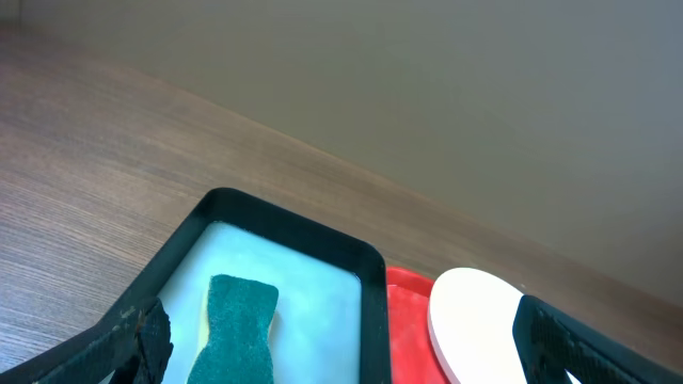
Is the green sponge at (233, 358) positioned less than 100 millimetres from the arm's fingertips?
no
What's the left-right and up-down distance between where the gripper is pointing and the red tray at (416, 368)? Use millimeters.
68 millimetres to the right; 207 millimetres down
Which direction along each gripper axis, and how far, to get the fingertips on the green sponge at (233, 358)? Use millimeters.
69 millimetres to the left; 122 millimetres down; 81 millimetres forward
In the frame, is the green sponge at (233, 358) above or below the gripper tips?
below
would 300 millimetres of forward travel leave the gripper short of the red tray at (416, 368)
no
